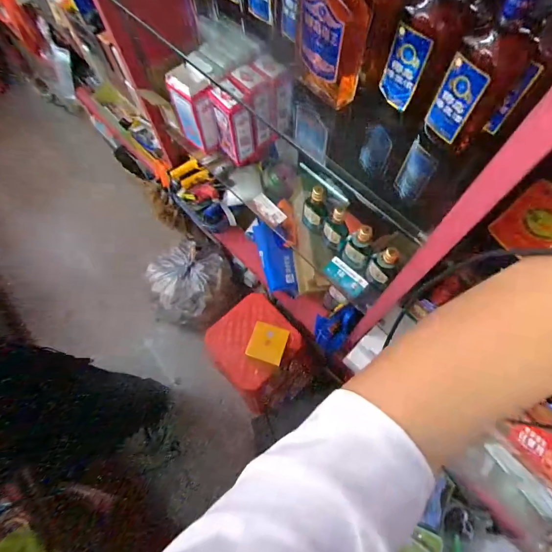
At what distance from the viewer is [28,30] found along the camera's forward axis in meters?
1.221

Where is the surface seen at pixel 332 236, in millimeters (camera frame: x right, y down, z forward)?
(133, -95, 811)

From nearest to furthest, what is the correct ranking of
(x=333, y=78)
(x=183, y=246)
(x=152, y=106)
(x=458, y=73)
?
(x=458, y=73) → (x=333, y=78) → (x=152, y=106) → (x=183, y=246)

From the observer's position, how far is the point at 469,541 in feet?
3.452

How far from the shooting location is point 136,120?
123.3cm

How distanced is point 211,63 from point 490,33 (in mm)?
632

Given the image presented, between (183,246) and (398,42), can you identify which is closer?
(398,42)

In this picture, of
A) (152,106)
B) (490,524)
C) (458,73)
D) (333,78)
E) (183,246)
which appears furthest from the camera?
(183,246)

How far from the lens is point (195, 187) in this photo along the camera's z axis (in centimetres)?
115.7

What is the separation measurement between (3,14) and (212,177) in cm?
123.3

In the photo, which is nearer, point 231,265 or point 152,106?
point 152,106

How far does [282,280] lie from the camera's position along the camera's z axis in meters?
1.140

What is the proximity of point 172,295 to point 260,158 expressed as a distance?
67.7 cm

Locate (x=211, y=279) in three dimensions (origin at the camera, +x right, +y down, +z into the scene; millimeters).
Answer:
(-278, 14, 1466)

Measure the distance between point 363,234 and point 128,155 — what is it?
136.2 centimetres

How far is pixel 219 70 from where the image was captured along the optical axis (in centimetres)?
82.2

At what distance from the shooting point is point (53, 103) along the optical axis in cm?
179.0

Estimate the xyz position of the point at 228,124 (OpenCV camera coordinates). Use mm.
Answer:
(-117, -372, 839)

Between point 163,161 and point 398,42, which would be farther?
point 163,161

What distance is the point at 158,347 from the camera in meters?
1.492

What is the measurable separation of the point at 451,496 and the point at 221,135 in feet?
4.260

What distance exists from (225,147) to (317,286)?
1.514 ft

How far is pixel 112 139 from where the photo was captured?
61.33 inches
